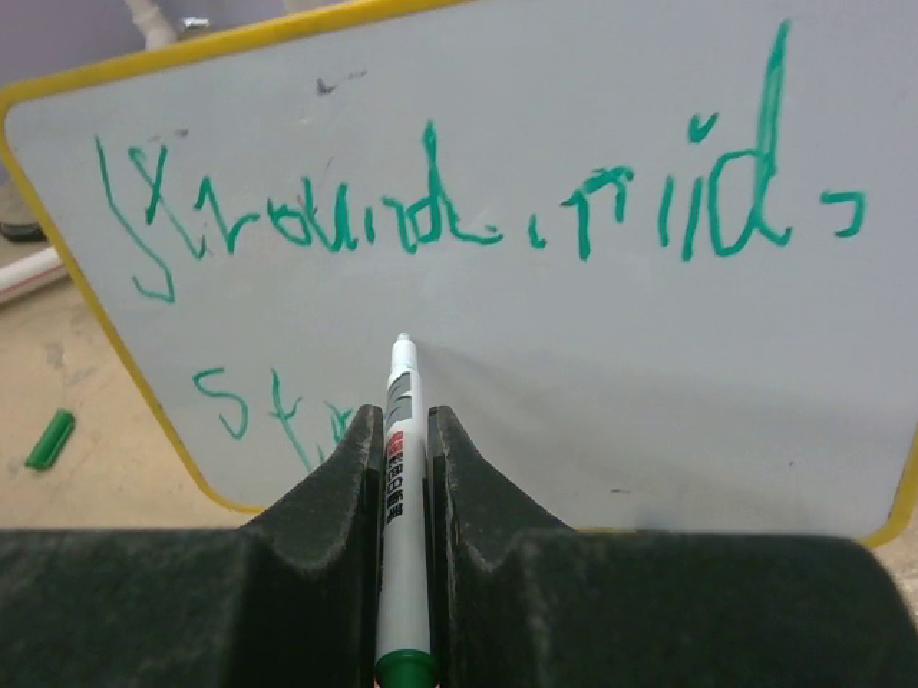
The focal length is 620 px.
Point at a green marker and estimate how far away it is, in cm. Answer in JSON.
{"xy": [42, 457], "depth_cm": 40.1}
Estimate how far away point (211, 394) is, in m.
0.27
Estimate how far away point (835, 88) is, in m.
0.14
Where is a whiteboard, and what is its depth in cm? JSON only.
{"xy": [696, 383], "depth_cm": 20.1}
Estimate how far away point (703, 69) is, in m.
0.15
